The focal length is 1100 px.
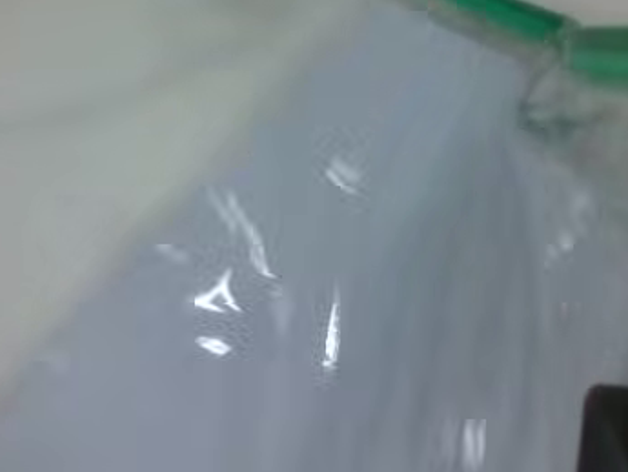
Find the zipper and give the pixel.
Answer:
[619,37]

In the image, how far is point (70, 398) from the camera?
32.0 centimetres

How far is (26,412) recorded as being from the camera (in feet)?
1.07

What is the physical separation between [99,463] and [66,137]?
4.68 inches

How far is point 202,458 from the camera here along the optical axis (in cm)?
30.0

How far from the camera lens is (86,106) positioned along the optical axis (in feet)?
1.24

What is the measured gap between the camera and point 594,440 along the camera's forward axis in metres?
0.12

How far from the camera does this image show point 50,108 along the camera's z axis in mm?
381

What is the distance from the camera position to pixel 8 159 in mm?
379

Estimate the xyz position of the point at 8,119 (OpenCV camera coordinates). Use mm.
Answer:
(-108, -41, 384)

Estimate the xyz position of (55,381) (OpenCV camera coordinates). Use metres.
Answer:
(-0.075, 0.043, 0.323)

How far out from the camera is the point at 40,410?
1.060 feet
